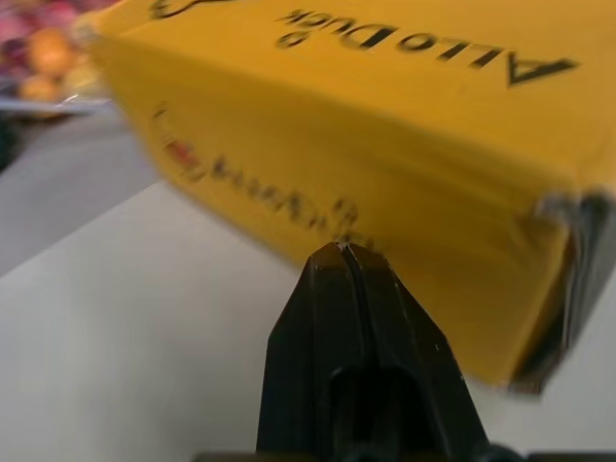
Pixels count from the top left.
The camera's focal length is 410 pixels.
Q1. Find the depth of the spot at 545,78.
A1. It's roughly 7.9 centimeters from the lens.

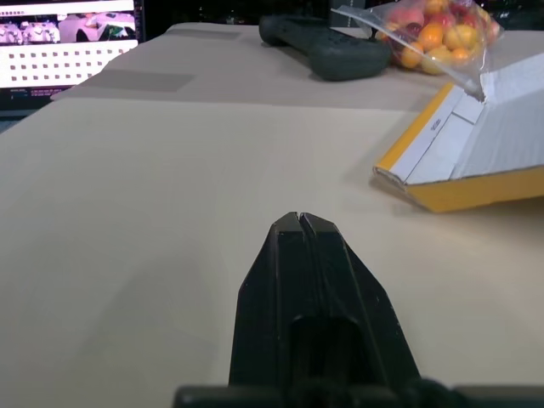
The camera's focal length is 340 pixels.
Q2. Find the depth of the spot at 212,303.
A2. It's roughly 12.9 centimeters from the lens.

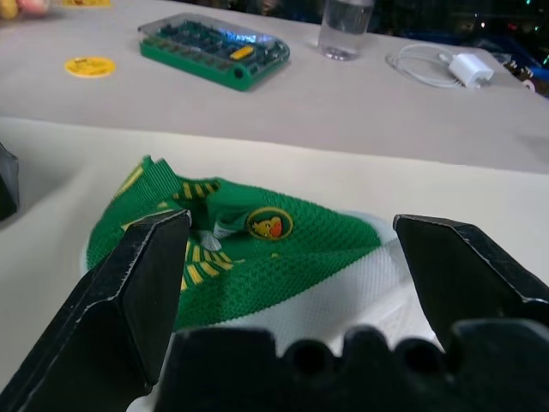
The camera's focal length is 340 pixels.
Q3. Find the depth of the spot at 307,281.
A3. It's roughly 12.7 centimeters from the lens.

